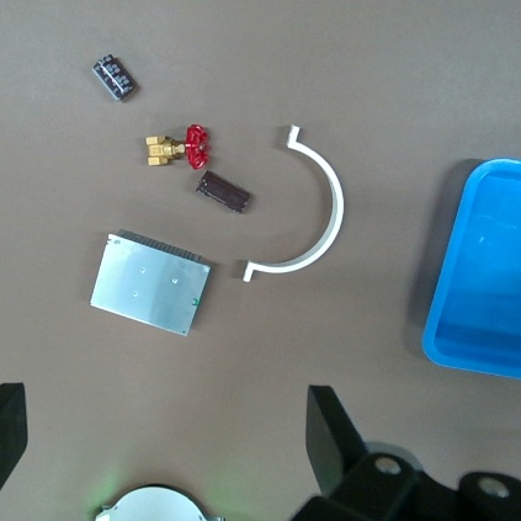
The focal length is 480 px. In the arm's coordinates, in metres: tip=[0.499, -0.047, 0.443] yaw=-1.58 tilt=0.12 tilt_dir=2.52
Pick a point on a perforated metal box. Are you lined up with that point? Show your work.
Perforated metal box: at (149, 281)
Going straight down, the gripper lands at: (212, 213)
Gap right in the image ≈ -0.077 m
Gap up in the image ≈ -0.079 m
Image right, in the arm's axes = (cos(yaw), sin(yaw)) = (cos(-1.58), sin(-1.58)) = (-0.009, -1.000)
Image up, in the arm's axes = (-sin(yaw), cos(yaw)) = (1.000, -0.009)
Move = gap right · image right + gap up · image up = -0.077 · (-0.009, -1.000) + (-0.079) · (1.000, -0.009) = (-0.078, 0.078) m
Target = tip + move = (0.499, -0.047) + (-0.078, 0.078) = (0.421, 0.031) m
Distance to move = √((-0.078)² + 0.078²) = 0.110 m
Lined up (within 0.02 m)? 0.110 ≥ 0.02, so no
